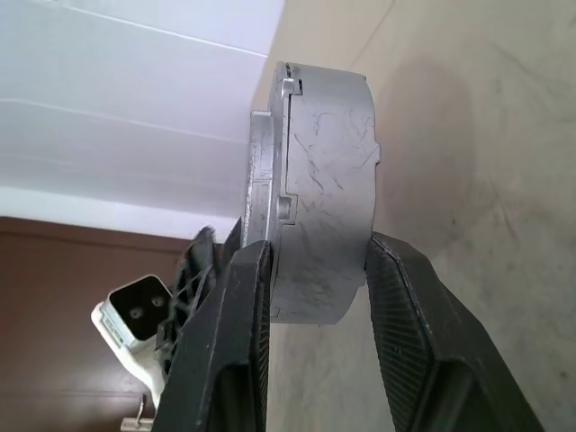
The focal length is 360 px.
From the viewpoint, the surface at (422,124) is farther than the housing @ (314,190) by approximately 0.063 m.
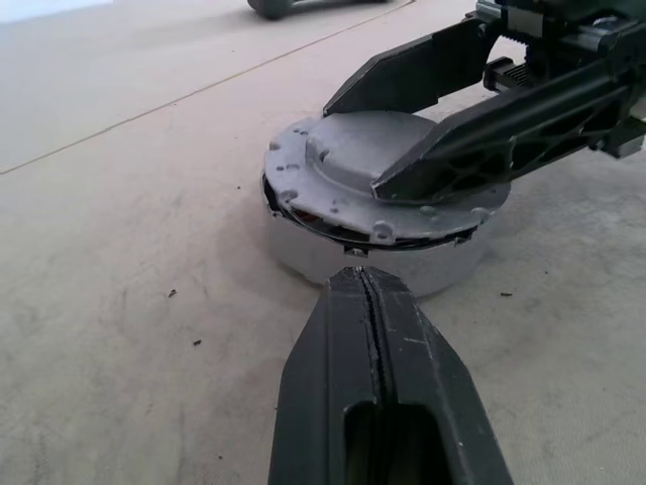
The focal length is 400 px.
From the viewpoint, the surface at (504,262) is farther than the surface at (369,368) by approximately 0.102 m.
